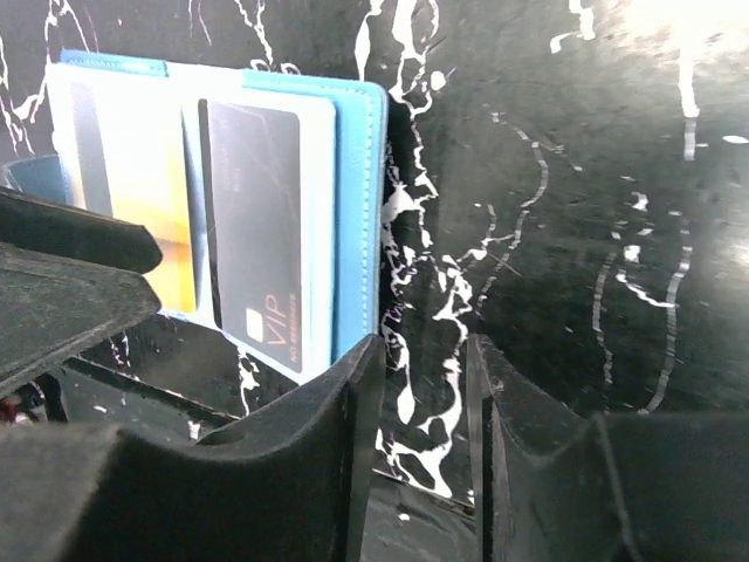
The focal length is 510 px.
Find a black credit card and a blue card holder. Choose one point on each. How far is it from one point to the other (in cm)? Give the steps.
Black credit card: at (249, 135), depth ≈ 15.6 cm
Blue card holder: at (356, 98), depth ≈ 13.6 cm
Gap across the image ≈ 3.7 cm
Depth gap = 15.6 - 13.6 = 2.0 cm
Distance = √(gap across the image² + depth gap²) = √(3.7² + 2.0²) = 4.2 cm
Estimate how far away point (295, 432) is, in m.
0.08
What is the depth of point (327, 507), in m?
0.09
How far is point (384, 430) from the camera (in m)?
0.19
